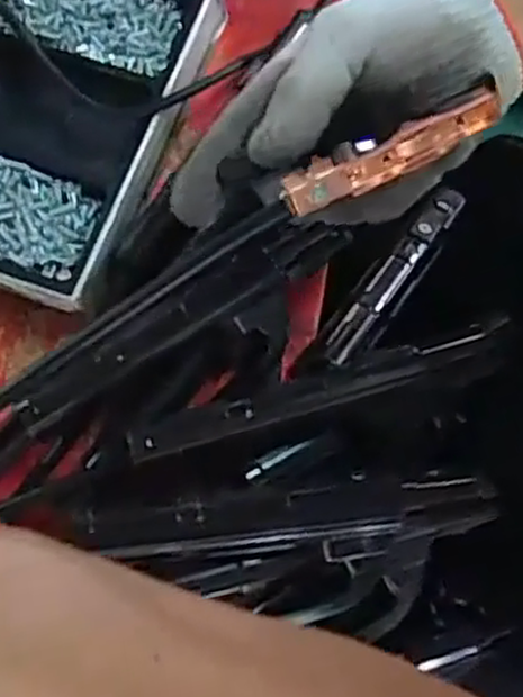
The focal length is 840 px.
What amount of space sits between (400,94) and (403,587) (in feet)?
0.822

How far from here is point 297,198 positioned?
331 millimetres

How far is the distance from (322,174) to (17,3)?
29.8 centimetres

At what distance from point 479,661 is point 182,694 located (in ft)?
0.809

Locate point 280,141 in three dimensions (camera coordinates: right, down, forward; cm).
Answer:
(0.8, -8.8, 34.3)

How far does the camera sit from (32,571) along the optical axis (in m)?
0.323

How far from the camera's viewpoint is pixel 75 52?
1.629 ft

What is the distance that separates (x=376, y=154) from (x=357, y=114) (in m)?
0.027

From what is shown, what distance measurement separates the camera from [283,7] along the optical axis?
1.768 ft

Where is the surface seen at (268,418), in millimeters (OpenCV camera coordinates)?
(3, 33, 427)

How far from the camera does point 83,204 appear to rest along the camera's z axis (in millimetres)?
484

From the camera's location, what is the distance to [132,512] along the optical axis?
0.414 meters

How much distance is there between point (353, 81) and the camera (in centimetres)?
34.5

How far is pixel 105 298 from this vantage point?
1.493 feet

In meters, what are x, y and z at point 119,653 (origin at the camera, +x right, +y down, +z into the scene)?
(-0.050, 0.105, 0.307)

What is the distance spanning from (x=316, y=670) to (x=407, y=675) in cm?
3.4

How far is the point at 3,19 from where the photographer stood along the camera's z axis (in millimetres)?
504
